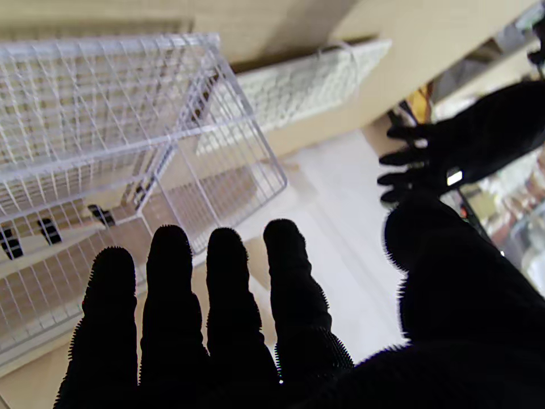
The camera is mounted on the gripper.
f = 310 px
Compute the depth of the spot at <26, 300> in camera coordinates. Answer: 46.5 centimeters.
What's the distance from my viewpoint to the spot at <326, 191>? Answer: 88.7 centimeters.
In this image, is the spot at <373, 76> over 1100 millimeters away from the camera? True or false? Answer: False.
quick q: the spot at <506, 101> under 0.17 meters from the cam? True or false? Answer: False.
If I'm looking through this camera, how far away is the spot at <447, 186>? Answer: 37.0 centimeters.
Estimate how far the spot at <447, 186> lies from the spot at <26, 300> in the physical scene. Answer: 62.1 centimeters.
